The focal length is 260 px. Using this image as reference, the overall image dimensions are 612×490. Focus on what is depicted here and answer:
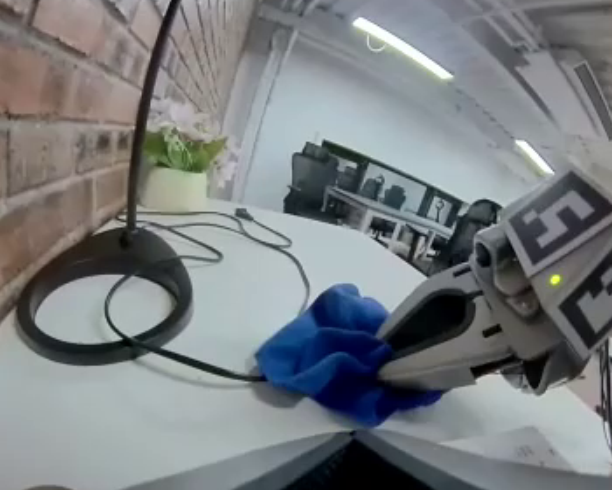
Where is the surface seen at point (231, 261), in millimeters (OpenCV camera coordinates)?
(-97, 20, 347)

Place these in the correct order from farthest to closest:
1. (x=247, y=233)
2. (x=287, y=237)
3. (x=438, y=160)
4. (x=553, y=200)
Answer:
(x=438, y=160)
(x=287, y=237)
(x=247, y=233)
(x=553, y=200)

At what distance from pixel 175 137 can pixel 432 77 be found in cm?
420.0

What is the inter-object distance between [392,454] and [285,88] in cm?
414.0

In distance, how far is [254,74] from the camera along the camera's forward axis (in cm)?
337.2

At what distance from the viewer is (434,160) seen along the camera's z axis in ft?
14.006

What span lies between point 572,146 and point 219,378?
15.953 ft

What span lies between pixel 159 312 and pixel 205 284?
0.068 metres

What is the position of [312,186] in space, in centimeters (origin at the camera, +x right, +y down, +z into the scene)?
(6.5, -68.8, 314.5)

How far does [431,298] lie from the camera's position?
189 millimetres

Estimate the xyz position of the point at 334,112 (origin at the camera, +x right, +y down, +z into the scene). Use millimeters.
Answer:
(370, -1937, 3778)

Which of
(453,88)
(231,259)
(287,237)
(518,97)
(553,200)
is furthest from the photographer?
(453,88)

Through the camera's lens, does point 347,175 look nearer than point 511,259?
No

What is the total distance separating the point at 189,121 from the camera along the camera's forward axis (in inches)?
18.22

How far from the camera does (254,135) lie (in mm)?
3576

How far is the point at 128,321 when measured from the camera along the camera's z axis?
18.6 centimetres

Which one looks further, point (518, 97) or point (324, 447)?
point (518, 97)

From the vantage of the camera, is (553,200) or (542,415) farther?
(542,415)

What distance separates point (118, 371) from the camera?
5.49 inches

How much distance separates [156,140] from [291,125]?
11.762 feet

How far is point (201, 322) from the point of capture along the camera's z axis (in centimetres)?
21.1

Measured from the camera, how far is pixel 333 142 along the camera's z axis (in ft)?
12.746

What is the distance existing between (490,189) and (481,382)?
5.671 metres
